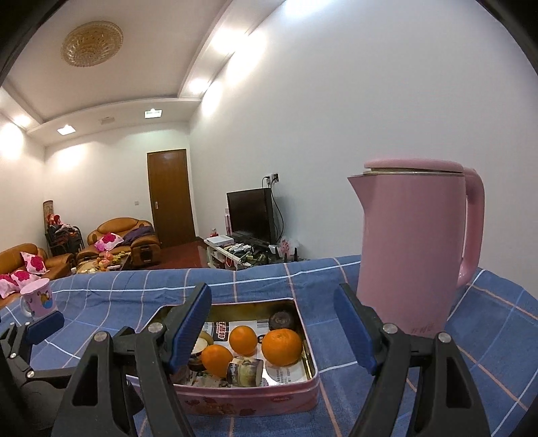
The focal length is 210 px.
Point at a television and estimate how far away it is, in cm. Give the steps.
Pixel: (251, 207)
Opposite edges: (248, 190), (255, 242)
Size in the image = √((255 - 248)² + (242 - 190)²) = 52 px
Real size ≈ 46.6 cm
Depth = focal length · real size / size in the image = 210 · 46.6 / 52 = 188.2 cm
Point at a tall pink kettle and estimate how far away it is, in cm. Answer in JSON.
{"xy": [419, 205], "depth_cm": 14.0}
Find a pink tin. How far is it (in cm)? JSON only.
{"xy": [288, 398], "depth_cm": 12.9}
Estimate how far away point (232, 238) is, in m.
2.216
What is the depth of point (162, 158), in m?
3.783
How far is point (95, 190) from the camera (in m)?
2.981
